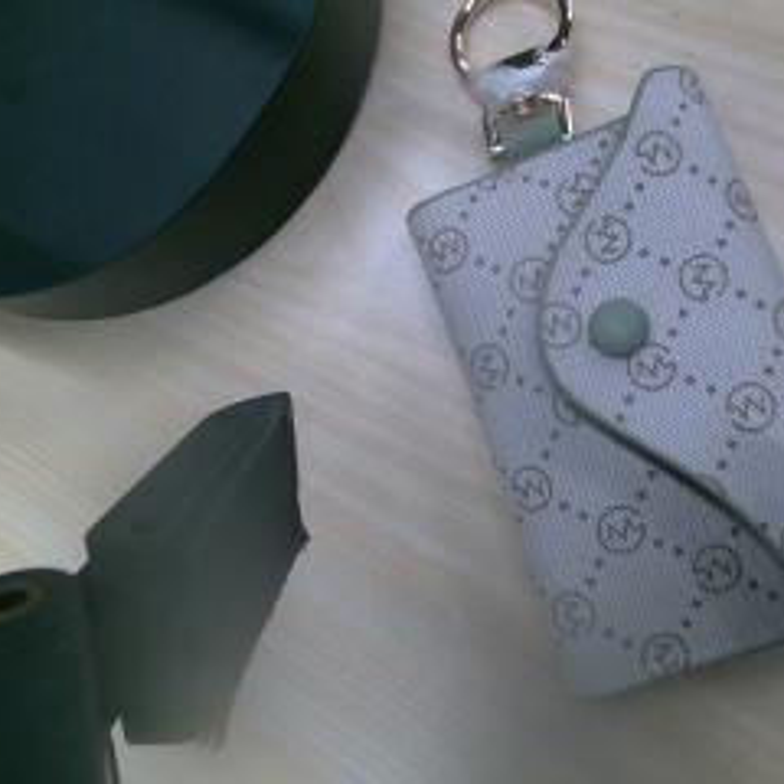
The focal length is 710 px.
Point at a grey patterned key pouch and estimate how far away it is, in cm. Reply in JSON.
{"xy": [625, 325], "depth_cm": 12.3}
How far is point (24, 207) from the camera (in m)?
0.17
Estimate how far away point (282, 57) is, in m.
0.16
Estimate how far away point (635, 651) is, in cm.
12.9
